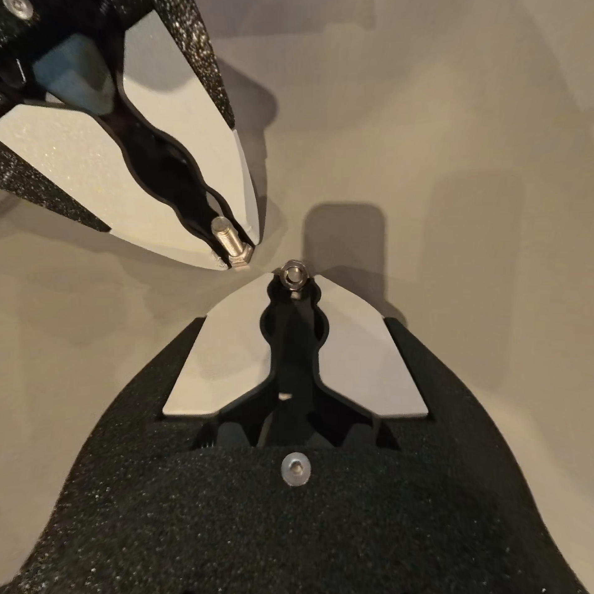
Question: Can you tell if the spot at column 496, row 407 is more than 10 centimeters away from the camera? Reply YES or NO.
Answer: YES

